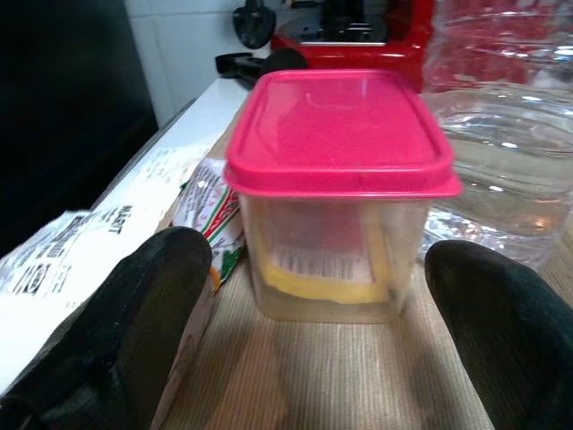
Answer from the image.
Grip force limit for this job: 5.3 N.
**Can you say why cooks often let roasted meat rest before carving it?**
So it keeps more juices

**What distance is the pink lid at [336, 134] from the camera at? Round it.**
about 11cm

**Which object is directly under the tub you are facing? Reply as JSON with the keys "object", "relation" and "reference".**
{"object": "wooden surface", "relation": "under", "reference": "tub"}

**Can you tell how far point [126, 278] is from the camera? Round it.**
about 7cm

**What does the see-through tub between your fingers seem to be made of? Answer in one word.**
Plastic

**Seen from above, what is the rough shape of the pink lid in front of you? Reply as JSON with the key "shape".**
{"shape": "rounded rectangle"}

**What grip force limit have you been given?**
5.3 N

